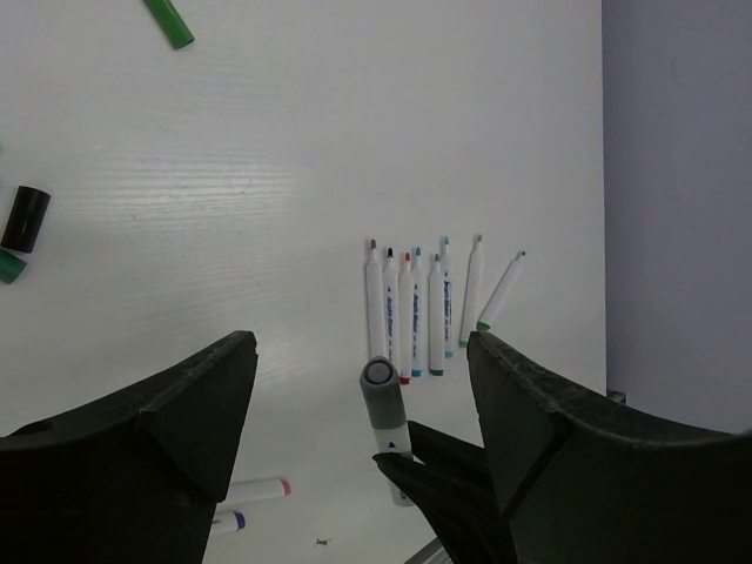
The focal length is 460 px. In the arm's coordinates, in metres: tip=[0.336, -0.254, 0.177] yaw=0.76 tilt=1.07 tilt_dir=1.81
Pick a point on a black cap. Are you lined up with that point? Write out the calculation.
Black cap: pixel (29, 206)
Going straight down, the gripper lands at: (184, 312)
Gap right in the image ≈ -0.074 m
Gap up in the image ≈ 0.055 m
Image right, in the arm's axes = (cos(yaw), sin(yaw)) = (cos(0.76), sin(0.76)) = (0.725, 0.689)
Image up, in the arm's axes = (-sin(yaw), cos(yaw)) = (-0.689, 0.725)
Move = gap right * image right + gap up * image up = -0.074 * (0.725, 0.689) + 0.055 * (-0.689, 0.725) = (-0.092, -0.011) m
Target = tip + move = (0.336, -0.254) + (-0.092, -0.011) = (0.244, -0.265) m
Length of the move = sqrt((-0.092)^2 + (-0.011)^2) = 0.093 m
Lined up (within 0.02 m)? 0.093 >= 0.02, so no
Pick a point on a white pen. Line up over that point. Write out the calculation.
White pen: pixel (437, 276)
Going straight down, the gripper lands at: (184, 312)
Gap right in the image ≈ 0.220 m
Gap up in the image ≈ 0.021 m
Image right, in the arm's axes = (cos(yaw), sin(yaw)) = (cos(0.76), sin(0.76)) = (0.725, 0.689)
Image up, in the arm's axes = (-sin(yaw), cos(yaw)) = (-0.689, 0.725)
Move = gap right * image right + gap up * image up = 0.220 * (0.725, 0.689) + 0.021 * (-0.689, 0.725) = (0.145, 0.167) m
Target = tip + move = (0.336, -0.254) + (0.145, 0.167) = (0.481, -0.087) m
Length of the move = sqrt(0.145^2 + 0.167^2) = 0.221 m
Lined up already (within 0.02 m)? 0.221 >= 0.02, so no
